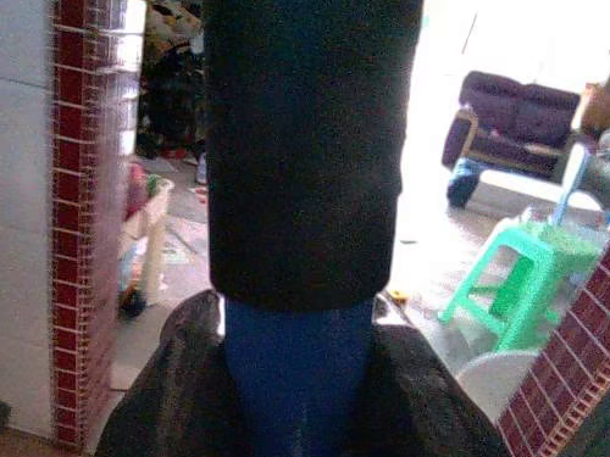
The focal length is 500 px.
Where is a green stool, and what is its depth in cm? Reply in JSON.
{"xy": [553, 254], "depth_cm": 127.7}
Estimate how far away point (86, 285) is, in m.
0.782
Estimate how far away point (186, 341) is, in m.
0.069
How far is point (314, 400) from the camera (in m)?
0.067
